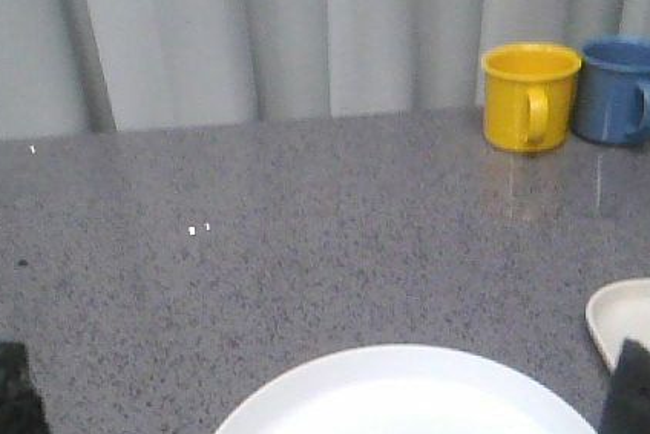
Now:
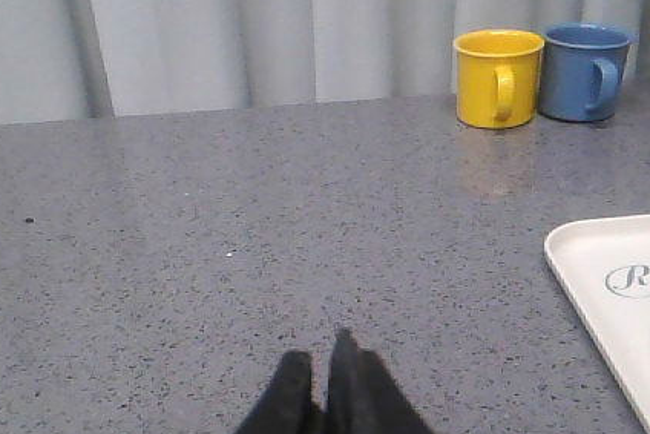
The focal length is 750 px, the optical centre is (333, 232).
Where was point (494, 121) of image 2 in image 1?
[524, 146]
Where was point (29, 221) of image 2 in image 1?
[23, 264]
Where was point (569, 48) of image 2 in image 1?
[609, 70]
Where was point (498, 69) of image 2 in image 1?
[531, 93]
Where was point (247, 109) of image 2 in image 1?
[257, 125]
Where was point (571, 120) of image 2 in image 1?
[608, 143]
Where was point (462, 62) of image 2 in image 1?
[490, 81]
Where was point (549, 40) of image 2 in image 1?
[587, 59]
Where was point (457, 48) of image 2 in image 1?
[485, 66]
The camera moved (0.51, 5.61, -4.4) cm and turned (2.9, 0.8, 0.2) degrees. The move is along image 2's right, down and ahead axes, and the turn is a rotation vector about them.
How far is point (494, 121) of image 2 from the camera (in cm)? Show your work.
Match in image 1: (524, 146)
Lens distortion: small
Corrected for the turn = (524, 146) rotated by (-2.9, -0.8, -0.2) degrees = (512, 184)
Disparity in y = 184 - 121 = 63 px
Pixels from centre = 184 - 232 = -48 px
Depth = (focal length * move down - pixels from centre * move ahead) / disparity = (750 * 5.61 - (-48) * (-4.4)) / 63 = (4207.5 - 211.2) / 63 = 3996.3 / 63 = 63.4 cm
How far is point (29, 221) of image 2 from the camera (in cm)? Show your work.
Match in image 1: (23, 264)
Lens distortion: small
Corrected for the turn = (23, 264) rotated by (-2.9, -0.8, -0.2) degrees = (10, 304)
Disparity in y = 304 - 221 = 83 px
Pixels from centre = 304 - 232 = 72 px
Depth = (focal length * move down - pixels from centre * move ahead) / disparity = (750 * 5.61 - 72 * (-4.4)) / 83 = (4207.5 - (-316.8)) / 83 = 4524.3 / 83 = 54.5 cm
